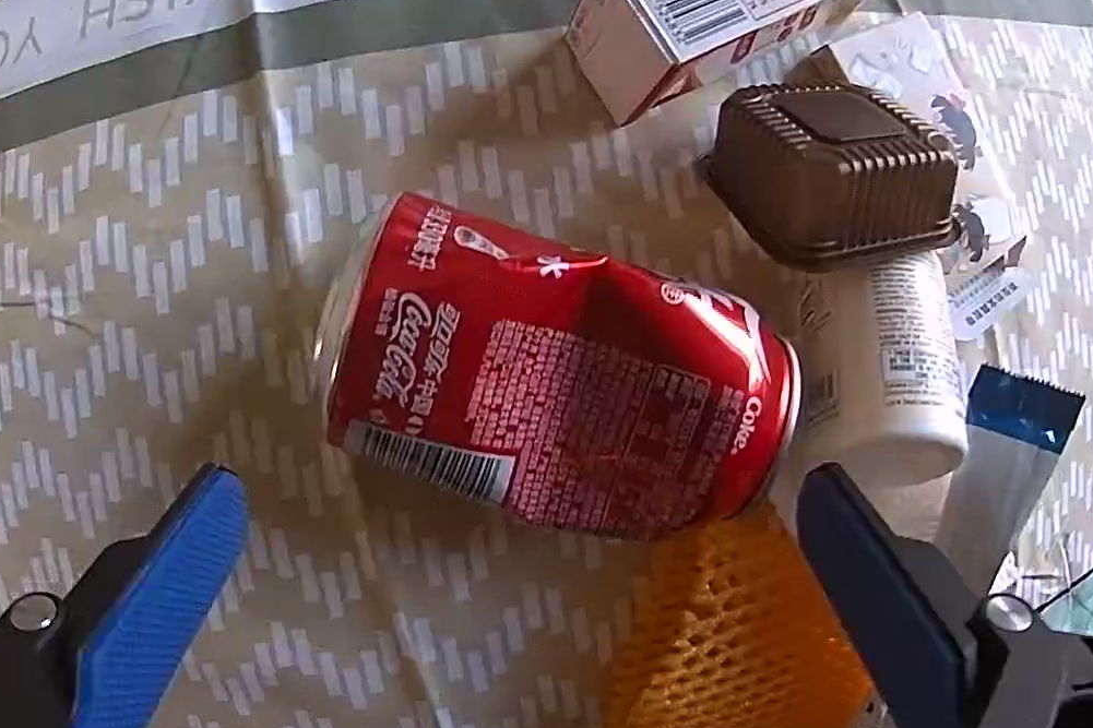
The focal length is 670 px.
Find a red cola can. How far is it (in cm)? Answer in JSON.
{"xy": [559, 385], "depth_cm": 14.7}
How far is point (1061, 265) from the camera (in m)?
0.23
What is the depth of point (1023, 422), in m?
0.15
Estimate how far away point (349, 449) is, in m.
0.15
